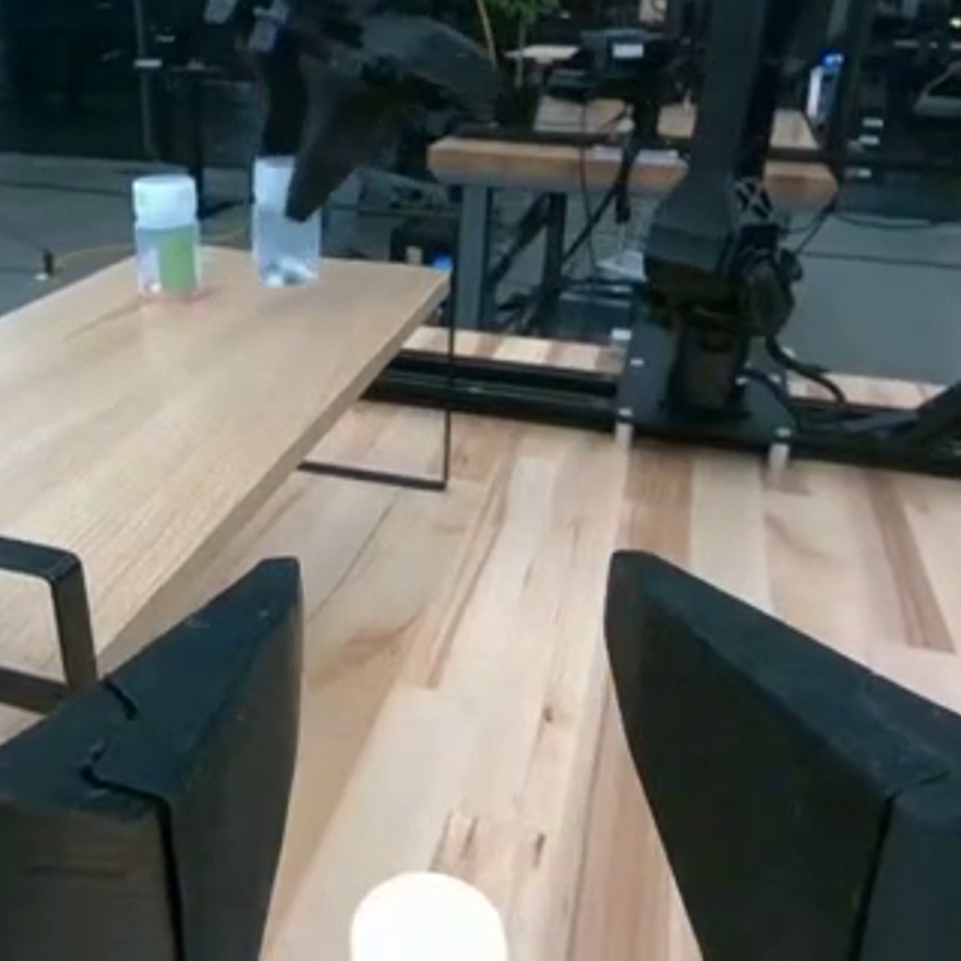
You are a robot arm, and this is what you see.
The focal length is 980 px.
Euclidean distance to the translucent bottle @ column 283, row 238 from fingertips = 40.5 centimeters.
